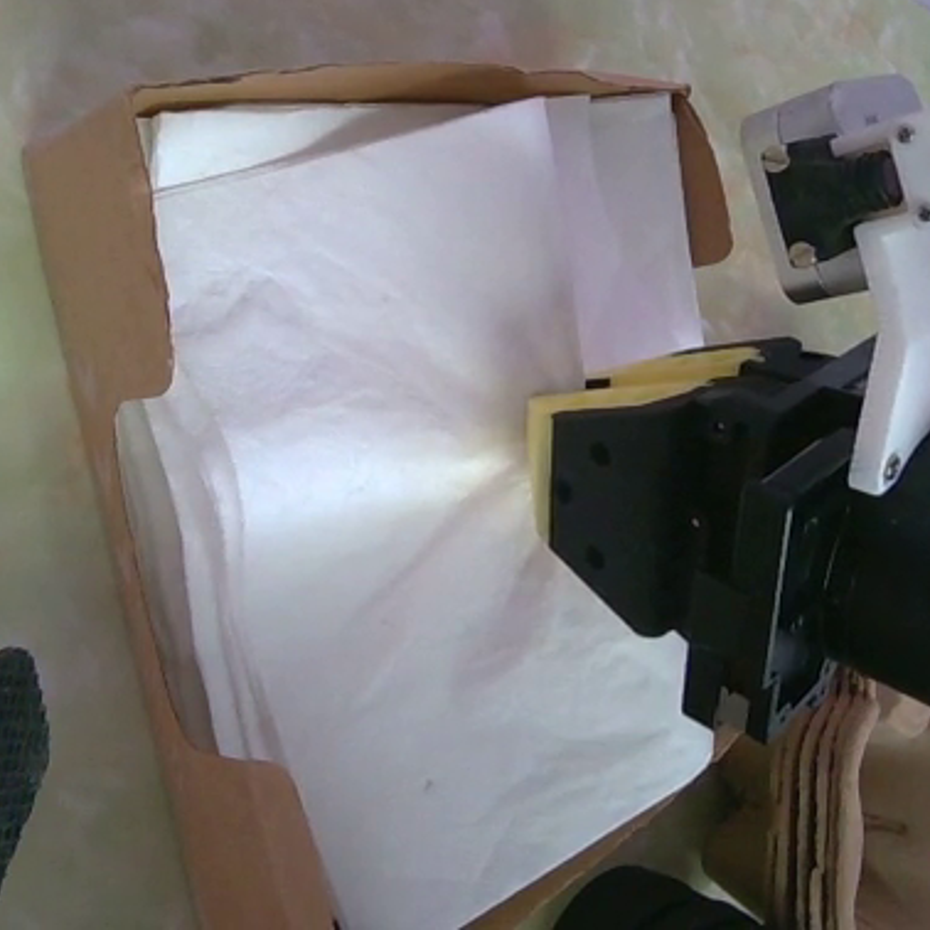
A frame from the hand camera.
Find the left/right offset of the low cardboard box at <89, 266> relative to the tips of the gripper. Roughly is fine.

4 in left

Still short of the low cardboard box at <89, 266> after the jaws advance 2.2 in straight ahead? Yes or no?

Yes

